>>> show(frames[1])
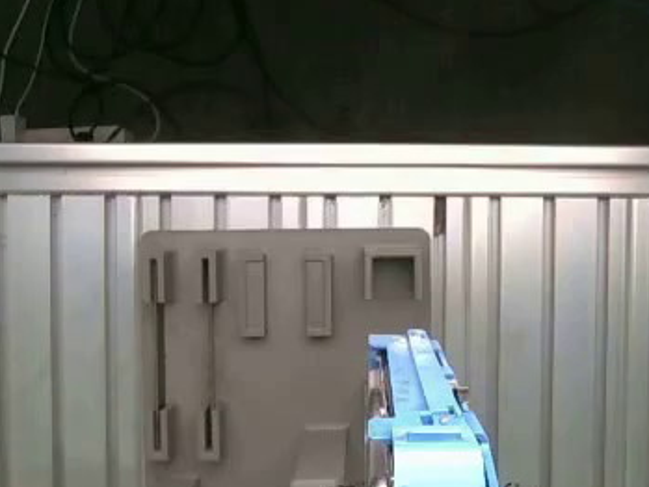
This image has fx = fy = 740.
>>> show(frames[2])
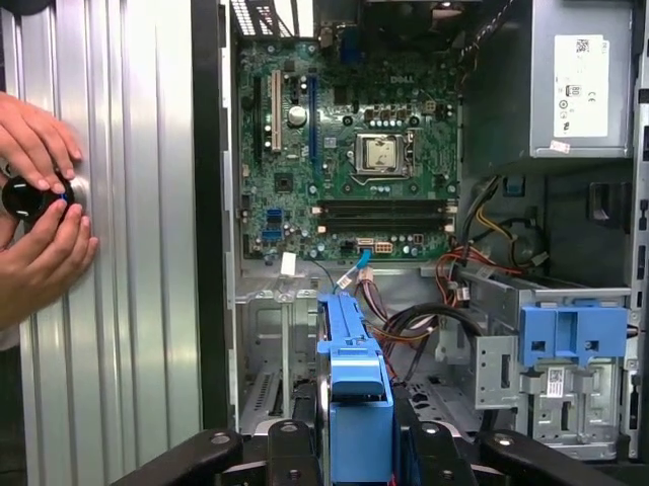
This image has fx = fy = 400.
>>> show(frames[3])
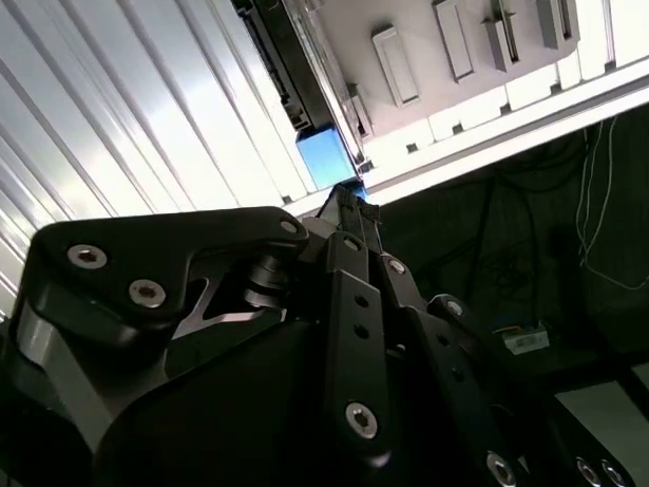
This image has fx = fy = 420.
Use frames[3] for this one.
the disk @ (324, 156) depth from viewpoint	7.8 in.
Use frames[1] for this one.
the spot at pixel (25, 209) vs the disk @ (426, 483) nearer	The disk @ (426, 483).
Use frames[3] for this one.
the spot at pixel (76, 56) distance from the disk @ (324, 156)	10.0 in.
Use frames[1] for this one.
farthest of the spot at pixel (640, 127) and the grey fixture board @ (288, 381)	The spot at pixel (640, 127).
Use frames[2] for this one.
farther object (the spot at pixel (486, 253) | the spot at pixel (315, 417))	The spot at pixel (486, 253).
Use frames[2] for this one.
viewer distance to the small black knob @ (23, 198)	16.4 in.
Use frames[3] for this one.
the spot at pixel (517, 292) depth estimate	55.8 in.
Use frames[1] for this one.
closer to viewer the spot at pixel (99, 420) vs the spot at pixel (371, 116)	The spot at pixel (99, 420).
